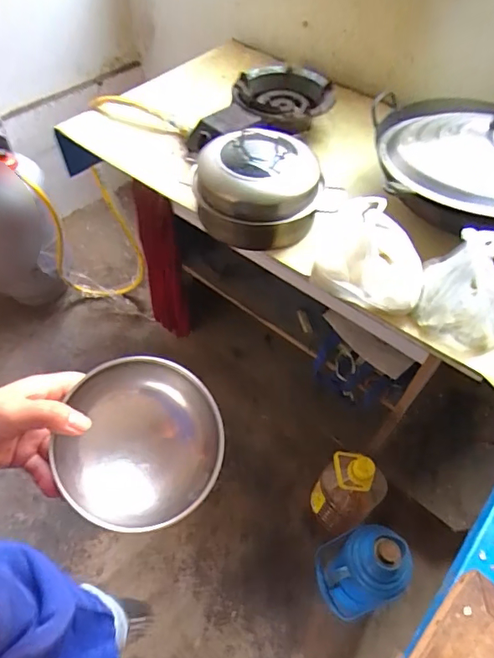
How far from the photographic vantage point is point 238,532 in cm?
129.9

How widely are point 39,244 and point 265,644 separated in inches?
50.85

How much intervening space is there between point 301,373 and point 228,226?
2.344ft

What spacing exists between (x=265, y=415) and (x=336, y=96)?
0.915 m

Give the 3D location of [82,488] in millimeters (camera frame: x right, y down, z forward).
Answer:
(-134, 130, 381)

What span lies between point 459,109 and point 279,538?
1.140 m

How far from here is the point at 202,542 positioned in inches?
50.29

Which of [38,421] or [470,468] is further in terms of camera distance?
[470,468]

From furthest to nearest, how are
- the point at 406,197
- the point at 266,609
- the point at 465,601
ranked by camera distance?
1. the point at 266,609
2. the point at 406,197
3. the point at 465,601

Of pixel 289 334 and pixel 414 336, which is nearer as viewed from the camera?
pixel 414 336

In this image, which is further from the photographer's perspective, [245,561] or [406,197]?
[245,561]

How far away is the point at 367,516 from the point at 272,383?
0.483 metres

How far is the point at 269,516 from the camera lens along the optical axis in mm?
1323

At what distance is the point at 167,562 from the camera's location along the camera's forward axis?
123.4 centimetres

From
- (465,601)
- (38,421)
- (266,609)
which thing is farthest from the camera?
(266,609)

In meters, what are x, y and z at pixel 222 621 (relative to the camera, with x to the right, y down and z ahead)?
(-0.061, 0.723, 1.152)

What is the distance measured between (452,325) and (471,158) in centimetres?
35.4

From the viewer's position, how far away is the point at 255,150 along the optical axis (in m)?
0.898

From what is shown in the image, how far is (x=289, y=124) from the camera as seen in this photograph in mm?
1081

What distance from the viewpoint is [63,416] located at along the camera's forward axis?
1.206 feet

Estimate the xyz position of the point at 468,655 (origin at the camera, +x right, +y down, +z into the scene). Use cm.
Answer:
(23.3, 34.3, 49.1)

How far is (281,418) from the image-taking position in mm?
1468

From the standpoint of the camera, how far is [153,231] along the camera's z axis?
1319mm
